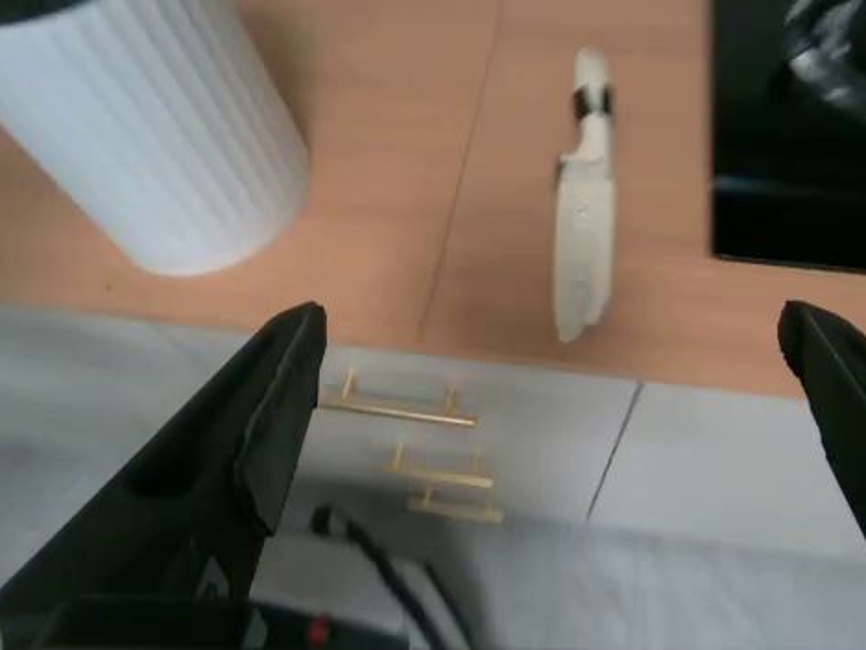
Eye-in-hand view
**What's the minimum gripper opening that fits around the knife? Reply in plain English.**
To grasp the knife, the gripper must open about 1.7 in.

**From the camera, how far is the knife? Reply in plain English.**
From the viewpoint of this photo, the knife is 17.0 in away.

**What's the z-distance of the holder from the camera? Reply in plain English.**
Measured from the camera, the holder is 12.8 in away.

